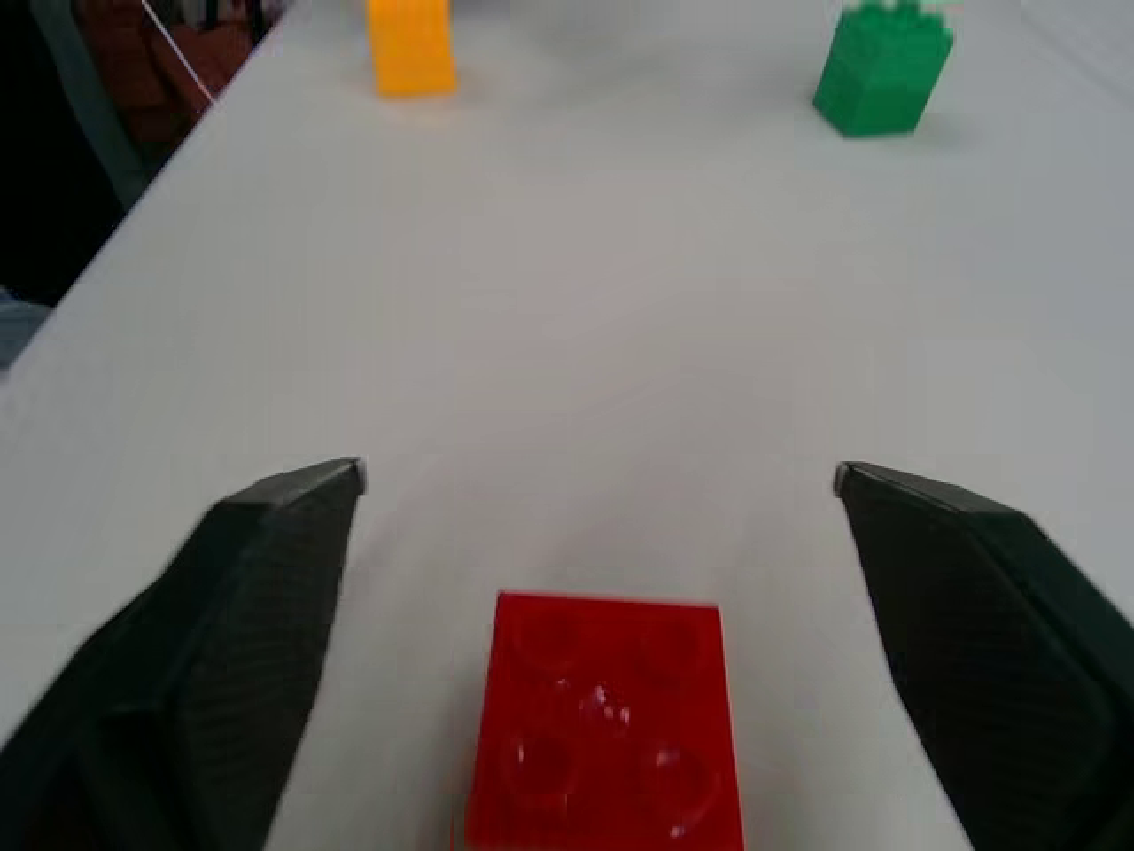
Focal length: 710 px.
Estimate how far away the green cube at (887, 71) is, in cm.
26.5
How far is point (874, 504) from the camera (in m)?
0.092
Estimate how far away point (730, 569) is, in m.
0.133
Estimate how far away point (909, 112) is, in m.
0.264
